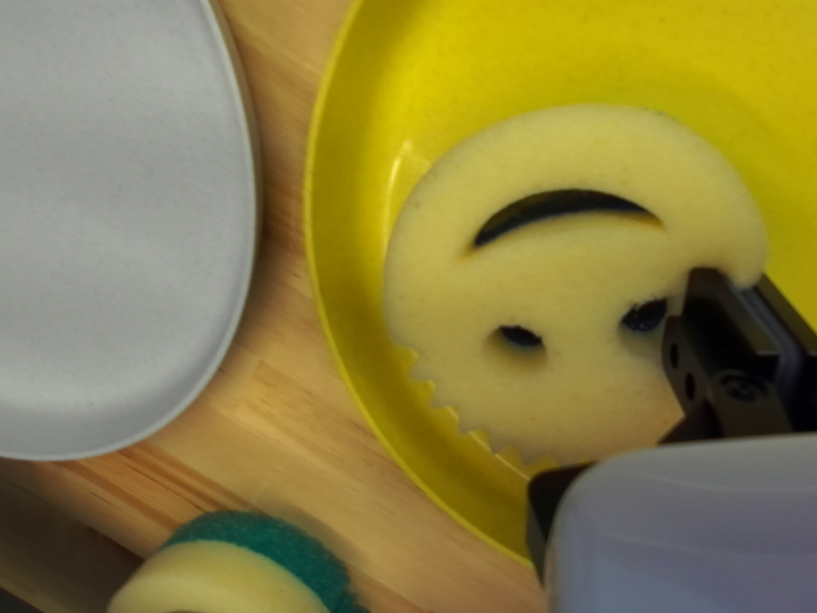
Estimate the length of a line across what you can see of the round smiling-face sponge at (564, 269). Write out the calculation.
Physical span ≈ 10.2 cm
Endpoints: (472, 435), (654, 110)
Span in the image = √((654 - 472)² + (435 - 110)²) = 372 px
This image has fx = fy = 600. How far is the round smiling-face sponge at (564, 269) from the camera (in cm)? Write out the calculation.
Distance from the camera = focal length × physical span / span in the image = 600 × 10.2 / 372 = 16.5 cm
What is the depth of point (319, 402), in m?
0.24
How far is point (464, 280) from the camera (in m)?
0.16
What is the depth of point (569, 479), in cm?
10.1
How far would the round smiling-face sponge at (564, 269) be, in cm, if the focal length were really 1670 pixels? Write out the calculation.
Distance from the camera = focal length × physical span / span in the image = 1670 × 10.2 / 372 = 45.8 cm
